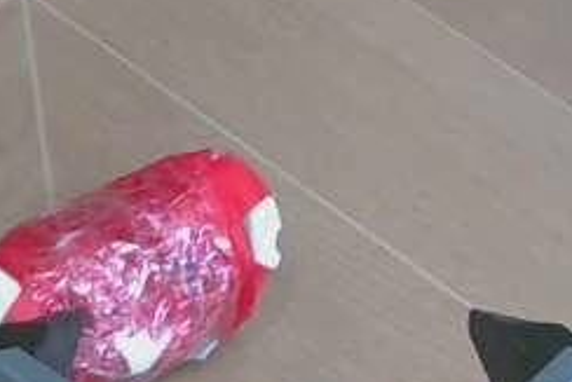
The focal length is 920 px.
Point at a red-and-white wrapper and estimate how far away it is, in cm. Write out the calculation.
Pixel: (123, 268)
Opposite edges: (72, 205), (154, 378)
Size in pixels = √((154 − 72)² + (378 − 205)²) = 191 px
True size ≈ 4.9 cm
Distance from the camera = focal length × true size / size in pixels = 920 × 4.9 / 191 = 23.6 cm
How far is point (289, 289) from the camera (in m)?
0.29
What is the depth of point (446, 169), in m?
0.36
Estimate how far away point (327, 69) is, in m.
0.38
